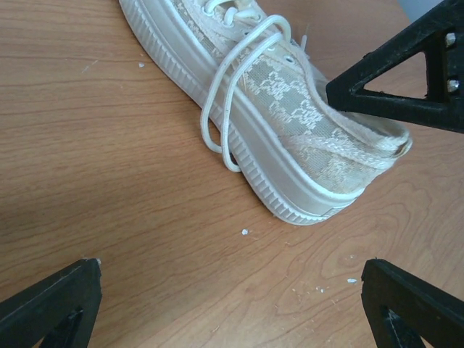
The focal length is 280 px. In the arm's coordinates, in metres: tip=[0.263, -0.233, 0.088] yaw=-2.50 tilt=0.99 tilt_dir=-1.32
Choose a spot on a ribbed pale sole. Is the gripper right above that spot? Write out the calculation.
Ribbed pale sole: pixel (262, 185)
Going straight down, the gripper lands at: (161, 290)
Offset right in the image ~ 0.057 m
Offset up in the image ~ 0.068 m
Image right, in the arm's axes = (cos(yaw), sin(yaw)) = (cos(-2.50), sin(-2.50)) = (-0.801, -0.598)
Image up, in the arm's axes = (-sin(yaw), cos(yaw)) = (0.598, -0.801)
Move = offset right * image right + offset up * image up = 0.057 * (-0.801, -0.598) + 0.068 * (0.598, -0.801) = (-0.005, -0.089) m
New position = tip + move = (0.263, -0.233) + (-0.005, -0.089) = (0.258, -0.322) m
Length of the move = sqrt((-0.005)**2 + (-0.089)**2) = 0.089 m
Lined up (within 0.02 m)? 0.089 >= 0.02, so no
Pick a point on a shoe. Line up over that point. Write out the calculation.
Shoe: pixel (308, 157)
Going straight down, the gripper lands at: (161, 290)
Offset right in the image ~ 0.061 m
Offset up in the image ~ 0.072 m
Image right, in the arm's axes = (cos(yaw), sin(yaw)) = (cos(-2.50), sin(-2.50)) = (-0.801, -0.598)
Image up, in the arm's axes = (-sin(yaw), cos(yaw)) = (0.598, -0.801)
Move = offset right * image right + offset up * image up = 0.061 * (-0.801, -0.598) + 0.072 * (0.598, -0.801) = (-0.006, -0.094) m
New position = tip + move = (0.263, -0.233) + (-0.006, -0.094) = (0.257, -0.327) m
Length of the move = sqrt((-0.006)**2 + (-0.094)**2) = 0.094 m
Lined up before the move (within 0.02 m)? 0.094 >= 0.02, so no
